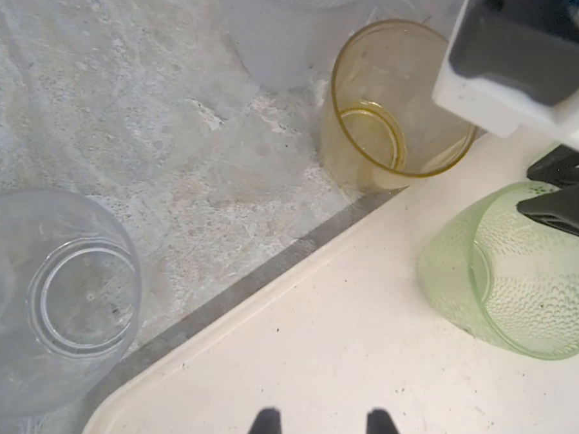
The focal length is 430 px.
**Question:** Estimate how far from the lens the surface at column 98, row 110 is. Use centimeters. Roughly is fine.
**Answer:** 25 cm, roughly.

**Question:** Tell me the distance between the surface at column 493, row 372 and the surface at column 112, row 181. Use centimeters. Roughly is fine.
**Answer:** It comes to 24 cm.

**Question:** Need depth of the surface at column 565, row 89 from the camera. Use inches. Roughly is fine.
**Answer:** The surface at column 565, row 89 sits about 4 in away.

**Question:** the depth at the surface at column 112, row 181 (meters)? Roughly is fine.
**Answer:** Close to 0.25 m.

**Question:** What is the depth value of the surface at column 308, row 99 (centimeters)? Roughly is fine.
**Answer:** I'd estimate 27 cm.

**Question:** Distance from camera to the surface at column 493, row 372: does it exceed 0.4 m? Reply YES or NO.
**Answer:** NO

